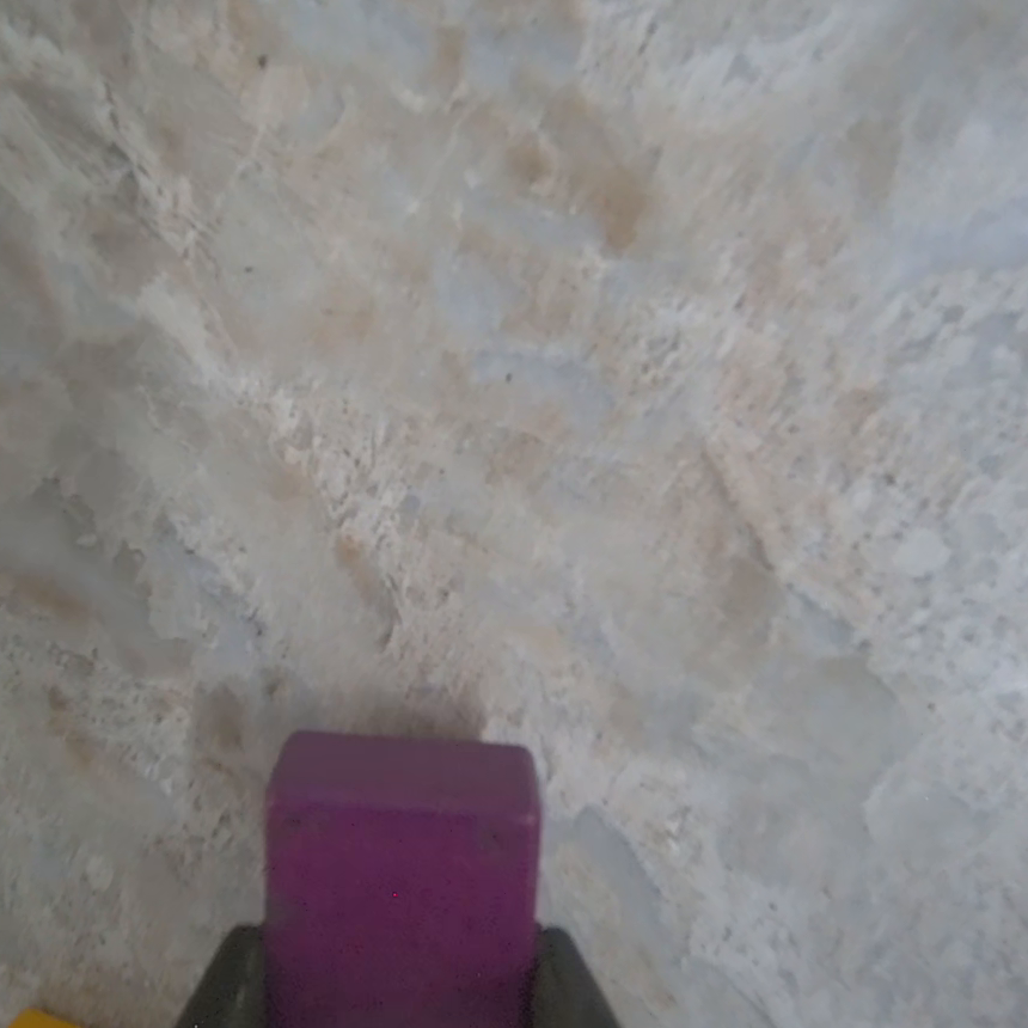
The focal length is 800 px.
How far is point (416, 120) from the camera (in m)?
0.09
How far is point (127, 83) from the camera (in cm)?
9.3
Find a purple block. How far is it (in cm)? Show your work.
Position in the image: (397, 821)
Endpoints: (266, 957), (533, 960)
Size in the image = √((533 − 266)² + (960 − 957)²) = 267 px
Physical size ≈ 2.7 cm
Depth = focal length × physical size / size in the image = 800 × 2.7 / 267 = 8.1 cm
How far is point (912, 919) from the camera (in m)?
0.10
